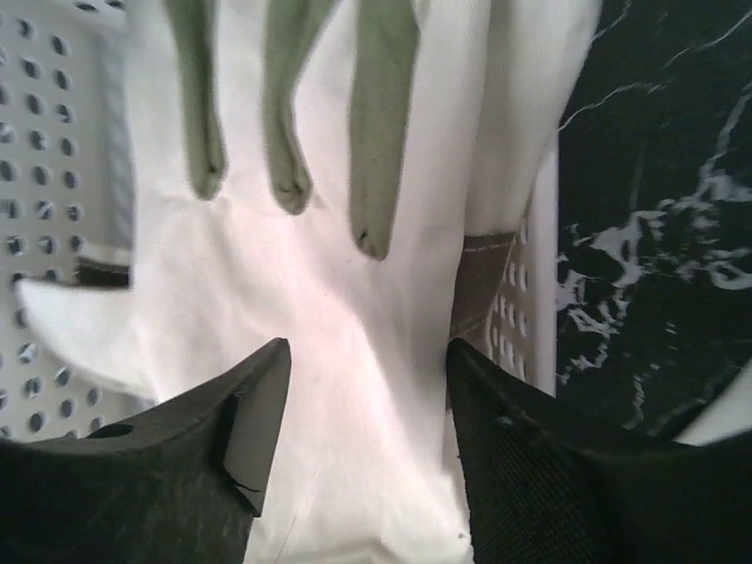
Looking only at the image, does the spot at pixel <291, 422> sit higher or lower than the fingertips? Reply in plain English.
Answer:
The spot at pixel <291, 422> is lower in the image.
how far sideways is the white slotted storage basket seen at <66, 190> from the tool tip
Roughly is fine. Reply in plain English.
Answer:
From here, 0.14 meters to the left.
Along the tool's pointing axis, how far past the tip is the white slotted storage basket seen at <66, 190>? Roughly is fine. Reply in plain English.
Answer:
The white slotted storage basket seen at <66, 190>: 0.09 meters.
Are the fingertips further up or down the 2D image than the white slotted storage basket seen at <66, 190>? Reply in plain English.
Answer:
In the 2D image, the fingertips appear further down.
